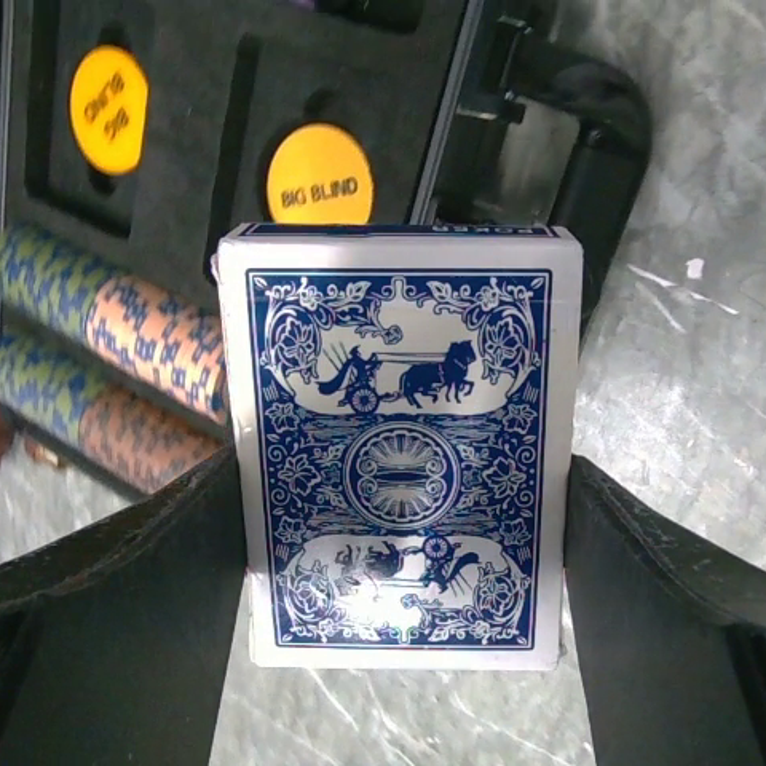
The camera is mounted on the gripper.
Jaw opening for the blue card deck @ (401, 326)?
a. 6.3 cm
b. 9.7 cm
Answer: a
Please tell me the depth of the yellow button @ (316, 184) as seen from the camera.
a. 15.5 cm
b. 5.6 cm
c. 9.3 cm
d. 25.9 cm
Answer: d
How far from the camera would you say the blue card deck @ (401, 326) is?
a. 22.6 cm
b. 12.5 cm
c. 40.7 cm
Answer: b
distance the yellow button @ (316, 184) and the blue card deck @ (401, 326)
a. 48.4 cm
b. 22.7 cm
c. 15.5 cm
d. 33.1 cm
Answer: c
